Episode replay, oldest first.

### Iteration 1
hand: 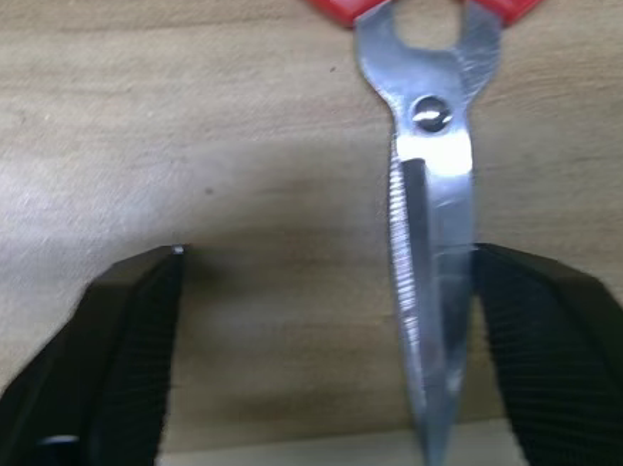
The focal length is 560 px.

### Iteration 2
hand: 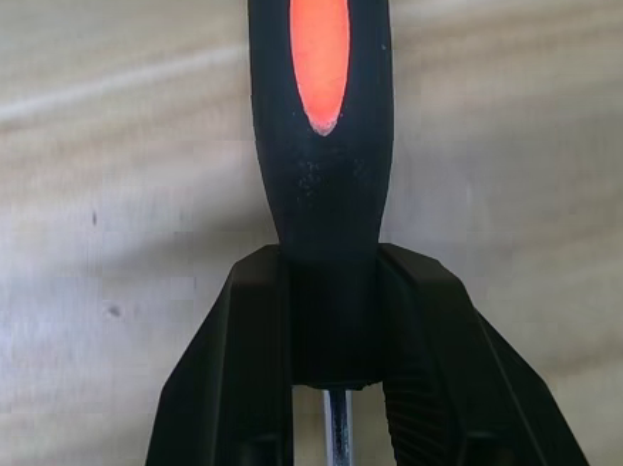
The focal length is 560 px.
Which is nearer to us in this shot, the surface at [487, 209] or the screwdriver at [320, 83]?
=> The screwdriver at [320, 83].
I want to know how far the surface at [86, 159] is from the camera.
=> 10.6 cm.
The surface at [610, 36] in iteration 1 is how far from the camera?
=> 10.5 cm.
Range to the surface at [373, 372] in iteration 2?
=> 9.2 cm.
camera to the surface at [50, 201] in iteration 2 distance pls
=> 10.5 cm.
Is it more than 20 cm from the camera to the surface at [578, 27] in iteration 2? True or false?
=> False.
